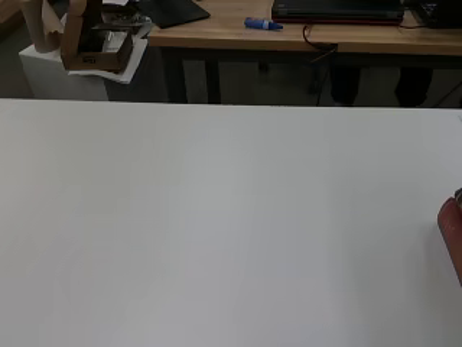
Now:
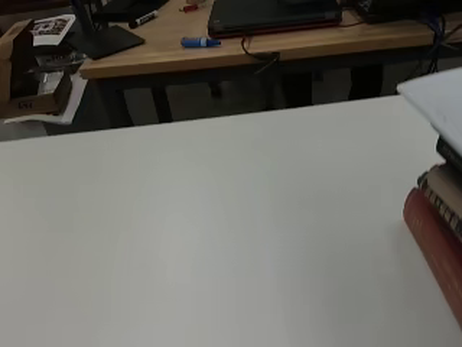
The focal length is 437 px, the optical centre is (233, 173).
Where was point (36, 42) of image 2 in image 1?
[105, 0]
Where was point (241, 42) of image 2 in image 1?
[303, 29]
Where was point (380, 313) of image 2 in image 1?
[405, 297]
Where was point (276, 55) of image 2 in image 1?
[334, 47]
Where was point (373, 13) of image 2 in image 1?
[435, 18]
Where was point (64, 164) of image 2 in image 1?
[143, 129]
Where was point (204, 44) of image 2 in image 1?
[266, 26]
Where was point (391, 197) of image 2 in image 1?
[429, 202]
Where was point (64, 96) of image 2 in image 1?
[125, 55]
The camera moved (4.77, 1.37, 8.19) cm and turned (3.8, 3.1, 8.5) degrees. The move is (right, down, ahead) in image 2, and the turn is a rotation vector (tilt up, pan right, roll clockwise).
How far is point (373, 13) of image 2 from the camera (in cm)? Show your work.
In image 1: (435, 18)
Lens distortion: small
With the camera's turn undone = (435, 18) rotated by (-3.8, -3.1, -8.5) degrees = (381, 28)
Disparity in y = 28 − 13 = 15 px
Pixels from centre = 28 − 173 = -145 px
Depth = (focal length × move down − pixels from centre × move ahead) / disparity = (437 × 1.37 − (-145) × 8.19) / 15 = (598.69 − (-1187.55)) / 15 = 1786.24 / 15 = 119.1 cm
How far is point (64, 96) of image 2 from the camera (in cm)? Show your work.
In image 1: (125, 55)
Lens distortion: small
With the camera's turn undone = (125, 55) rotated by (-3.8, -3.1, -8.5) degrees = (87, 103)
Disparity in x = 87 − 64 = 23 px
Pixels from centre = 87 − 233 = -146 px
Depth = (focal length × move right − pixels from centre × move ahead) / disparity = (437 × 4.77 − (-146) × 8.19) / 23 = (2084.49 − (-1195.74)) / 23 = 3280.23 / 23 = 142.6 cm
